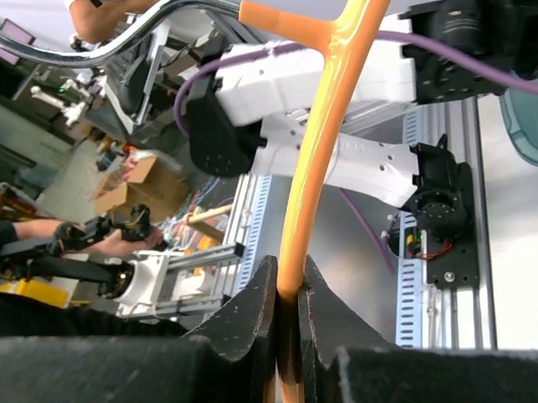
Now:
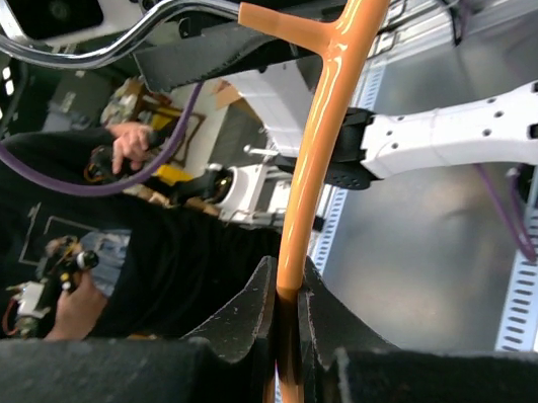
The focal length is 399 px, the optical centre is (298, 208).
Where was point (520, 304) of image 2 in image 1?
[406, 332]
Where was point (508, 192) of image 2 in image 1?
[384, 248]
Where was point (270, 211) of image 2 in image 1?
[173, 299]
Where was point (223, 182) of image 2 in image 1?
[123, 276]
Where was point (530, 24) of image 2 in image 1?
[379, 131]
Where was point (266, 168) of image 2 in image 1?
[168, 259]
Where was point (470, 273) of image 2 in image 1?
[366, 318]
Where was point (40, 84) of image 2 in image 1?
out of view
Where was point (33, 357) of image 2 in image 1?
on the gripper
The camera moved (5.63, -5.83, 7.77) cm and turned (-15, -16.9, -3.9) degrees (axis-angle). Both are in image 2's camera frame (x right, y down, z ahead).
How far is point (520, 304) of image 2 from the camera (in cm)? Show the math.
Same point in image 1: (406, 332)
Lens distortion: small
Without the rotation = (406, 332) rotated by (15, 16.9, 3.9) degrees = (532, 244)
Disparity in y = 244 - 304 = -60 px
Pixels from centre = 244 - 208 = 36 px
Depth = (focal length * move down - pixels from centre * move ahead) / disparity = (399 * (-5.83) - 36 * 7.77) / (-60) = (-2326.17 - 279.72) / (-60) = -2605.89 / (-60) = 43.4 cm
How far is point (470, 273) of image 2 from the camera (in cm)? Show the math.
Same point in image 1: (366, 318)
Lens distortion: small
Without the rotation = (366, 318) rotated by (15, 16.9, 3.9) degrees = (488, 224)
Disparity in y = 224 - 273 = -49 px
Pixels from centre = 224 - 208 = 16 px
Depth = (focal length * move down - pixels from centre * move ahead) / disparity = (399 * (-5.83) - 16 * 7.77) / (-49) = (-2326.17 - 124.32) / (-49) = -2450.49 / (-49) = 50.0 cm
